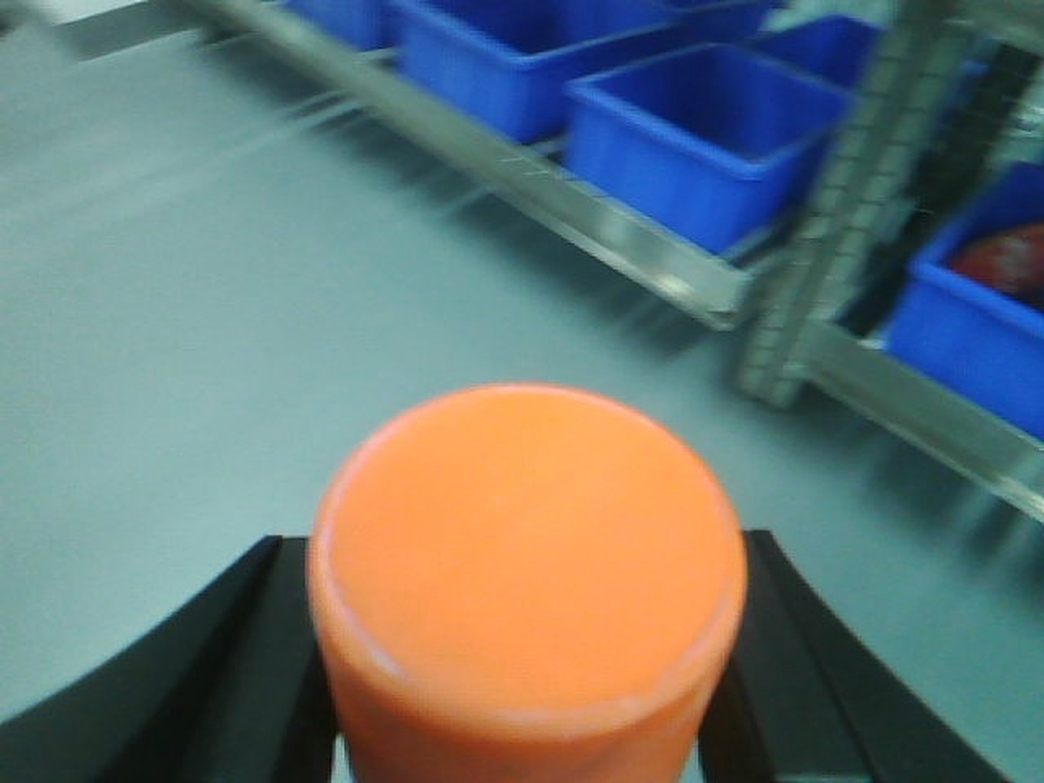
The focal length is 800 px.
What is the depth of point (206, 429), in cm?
142.7
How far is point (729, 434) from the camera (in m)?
1.411
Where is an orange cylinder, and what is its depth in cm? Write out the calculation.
Position in the image: (526, 540)
Edges: (309, 583), (746, 583)
Apparent size = 746 - 309 = 437 px
Physical size ≈ 4.8 cm
Distance from the camera = focal length · physical size / apparent size = 800 · 4.8 / 437 = 8.8 cm
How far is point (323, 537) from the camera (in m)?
0.092
